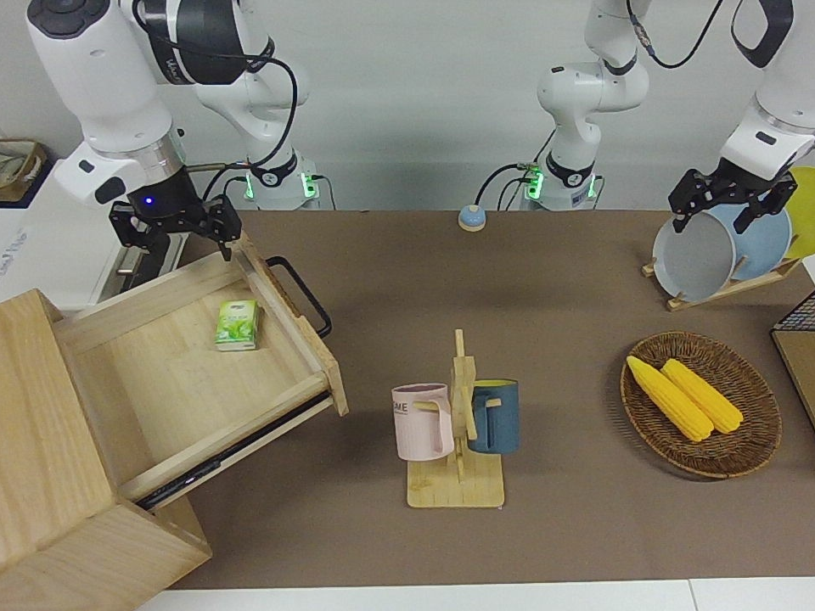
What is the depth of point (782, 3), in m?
0.547
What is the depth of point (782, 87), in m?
0.563
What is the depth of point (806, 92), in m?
0.546
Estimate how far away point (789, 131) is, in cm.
57.7
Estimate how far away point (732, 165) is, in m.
0.655
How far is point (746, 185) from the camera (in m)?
0.655
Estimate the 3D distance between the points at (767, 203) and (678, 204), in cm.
13.5
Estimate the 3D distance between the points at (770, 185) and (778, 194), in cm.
7.1
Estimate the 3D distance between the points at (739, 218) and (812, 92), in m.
0.248
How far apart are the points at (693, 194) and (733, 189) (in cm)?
5.0
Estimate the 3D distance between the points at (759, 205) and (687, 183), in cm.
10.9
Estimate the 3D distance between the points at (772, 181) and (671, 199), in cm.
12.1
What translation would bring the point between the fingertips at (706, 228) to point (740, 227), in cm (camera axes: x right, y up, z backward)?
4.3, 0.1, 1.2
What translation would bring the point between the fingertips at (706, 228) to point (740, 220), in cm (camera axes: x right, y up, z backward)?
4.3, 1.1, 1.2
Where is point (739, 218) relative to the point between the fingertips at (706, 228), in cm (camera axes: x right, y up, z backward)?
4.4, 1.4, 1.0
